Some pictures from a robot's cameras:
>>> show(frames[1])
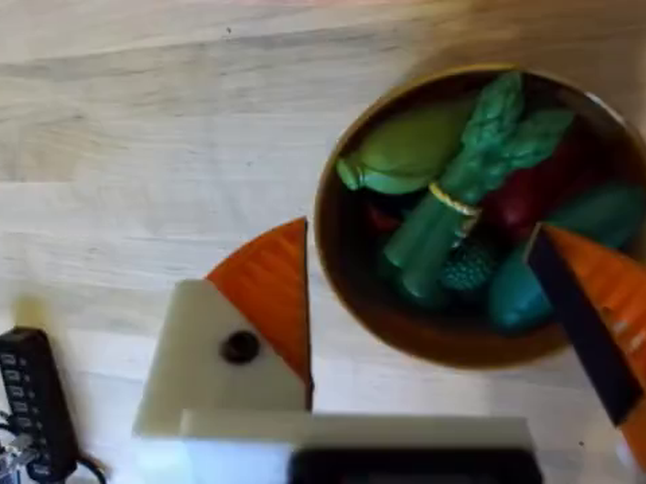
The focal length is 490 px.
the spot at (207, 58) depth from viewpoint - 339 millimeters
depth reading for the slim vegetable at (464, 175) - 228 millimeters
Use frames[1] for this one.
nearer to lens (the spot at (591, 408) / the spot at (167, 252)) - the spot at (591, 408)
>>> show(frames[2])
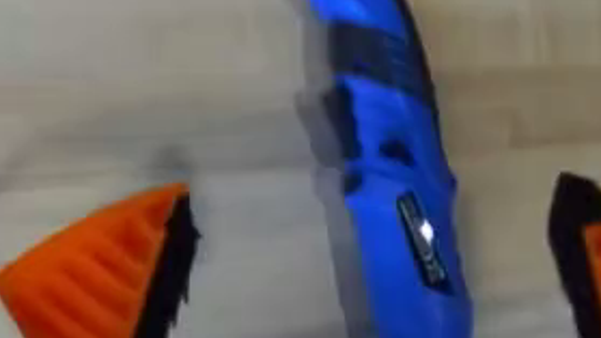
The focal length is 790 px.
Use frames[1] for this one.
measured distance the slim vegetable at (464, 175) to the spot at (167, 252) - 252 millimeters
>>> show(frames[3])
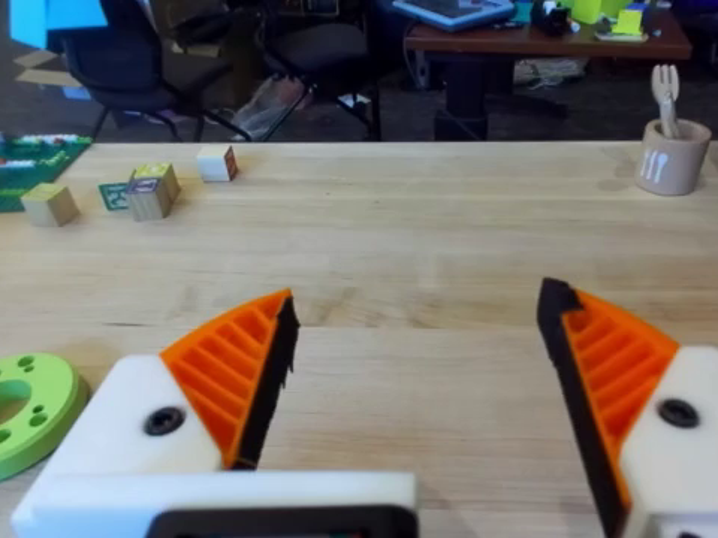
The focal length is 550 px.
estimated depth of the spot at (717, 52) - 2619 millimeters
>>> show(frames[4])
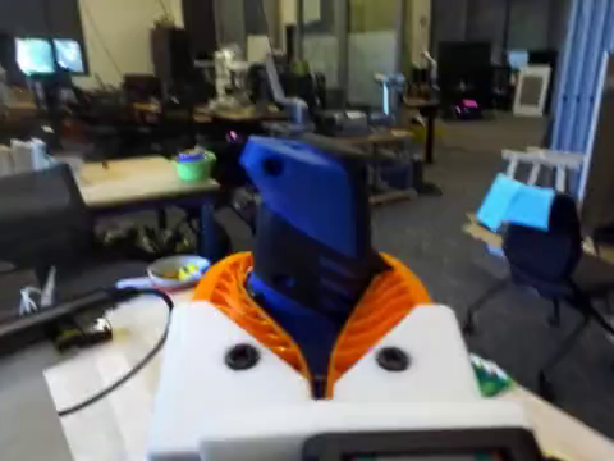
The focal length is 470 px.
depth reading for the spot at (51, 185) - 1972 millimeters
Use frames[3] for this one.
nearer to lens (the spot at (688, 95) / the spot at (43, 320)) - the spot at (43, 320)
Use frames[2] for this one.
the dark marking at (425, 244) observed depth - 345 millimeters
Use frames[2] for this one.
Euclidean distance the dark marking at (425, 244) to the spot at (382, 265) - 22 millimeters
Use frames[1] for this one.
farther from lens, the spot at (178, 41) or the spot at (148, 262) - the spot at (148, 262)
